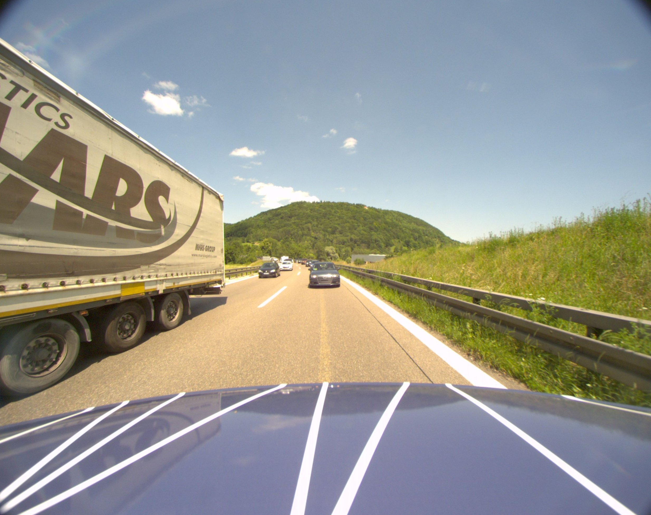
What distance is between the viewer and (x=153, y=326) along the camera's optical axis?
16.6 feet

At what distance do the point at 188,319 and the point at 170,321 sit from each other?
616 millimetres

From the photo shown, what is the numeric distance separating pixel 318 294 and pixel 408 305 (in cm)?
510

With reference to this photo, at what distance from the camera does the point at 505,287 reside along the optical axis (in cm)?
620

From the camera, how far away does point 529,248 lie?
931 centimetres

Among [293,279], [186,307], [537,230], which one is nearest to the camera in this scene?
[186,307]

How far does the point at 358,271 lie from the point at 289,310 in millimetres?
9789

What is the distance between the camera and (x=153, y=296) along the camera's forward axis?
4.98m

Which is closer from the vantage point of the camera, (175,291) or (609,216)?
(175,291)

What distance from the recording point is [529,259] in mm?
8252

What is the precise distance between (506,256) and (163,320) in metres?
11.1

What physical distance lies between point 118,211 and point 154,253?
1.07 m

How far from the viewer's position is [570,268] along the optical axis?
6.04m

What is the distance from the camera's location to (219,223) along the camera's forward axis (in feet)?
27.0

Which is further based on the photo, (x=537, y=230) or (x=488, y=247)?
(x=488, y=247)

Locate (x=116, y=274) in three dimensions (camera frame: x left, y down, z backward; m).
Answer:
(3.50, 0.30, -4.02)

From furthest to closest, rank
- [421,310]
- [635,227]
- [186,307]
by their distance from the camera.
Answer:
[635,227]
[186,307]
[421,310]

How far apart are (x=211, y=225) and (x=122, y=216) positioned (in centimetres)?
346

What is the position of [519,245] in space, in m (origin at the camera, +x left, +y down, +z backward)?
(-8.85, -0.52, -10.90)

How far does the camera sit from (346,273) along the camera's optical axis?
19.9m

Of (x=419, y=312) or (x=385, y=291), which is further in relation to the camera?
(x=385, y=291)

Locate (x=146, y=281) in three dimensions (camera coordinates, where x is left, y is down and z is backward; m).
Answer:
(3.52, 0.48, -4.69)

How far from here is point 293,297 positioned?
418 inches
